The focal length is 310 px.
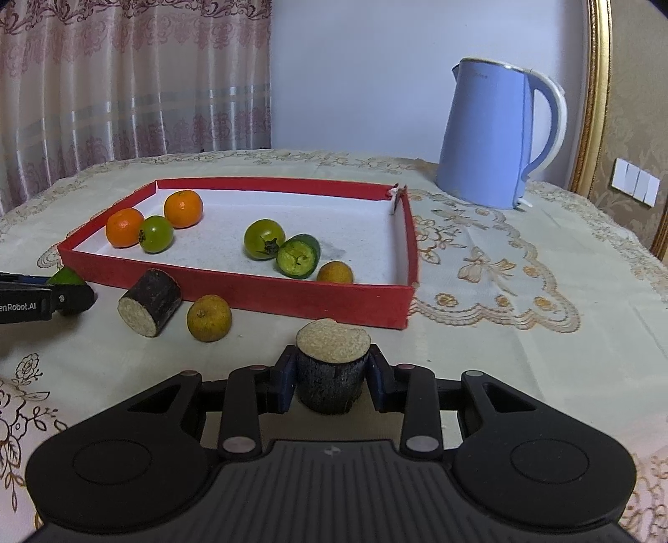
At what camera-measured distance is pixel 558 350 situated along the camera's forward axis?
0.182 m

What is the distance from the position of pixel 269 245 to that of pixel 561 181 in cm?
96.6

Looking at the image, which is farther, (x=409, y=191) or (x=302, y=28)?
(x=302, y=28)

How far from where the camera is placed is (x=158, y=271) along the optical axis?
192 mm

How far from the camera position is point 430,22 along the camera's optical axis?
74.7cm

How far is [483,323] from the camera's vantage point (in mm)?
207

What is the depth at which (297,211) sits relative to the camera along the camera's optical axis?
344 mm

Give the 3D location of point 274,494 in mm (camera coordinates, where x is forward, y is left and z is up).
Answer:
(43, 9, -36)

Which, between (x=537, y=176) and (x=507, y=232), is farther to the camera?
(x=537, y=176)

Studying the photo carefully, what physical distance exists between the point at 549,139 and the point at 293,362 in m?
0.464

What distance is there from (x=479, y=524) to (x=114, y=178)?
2.329 ft

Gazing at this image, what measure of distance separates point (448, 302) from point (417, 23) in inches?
41.72

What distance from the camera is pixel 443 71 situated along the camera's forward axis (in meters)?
0.832

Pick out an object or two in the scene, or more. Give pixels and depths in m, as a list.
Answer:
- counter [501,334]: 0.198 m
- small yellow-brown round fruit [209,318]: 0.173 m
- dark sugarcane stub [332,374]: 0.119 m

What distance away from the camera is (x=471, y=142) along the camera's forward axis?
402mm

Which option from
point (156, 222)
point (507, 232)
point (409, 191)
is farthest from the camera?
point (409, 191)

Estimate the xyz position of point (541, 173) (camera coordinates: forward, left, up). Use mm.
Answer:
(799, -678, 337)

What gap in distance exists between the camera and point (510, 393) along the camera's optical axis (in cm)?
7.2
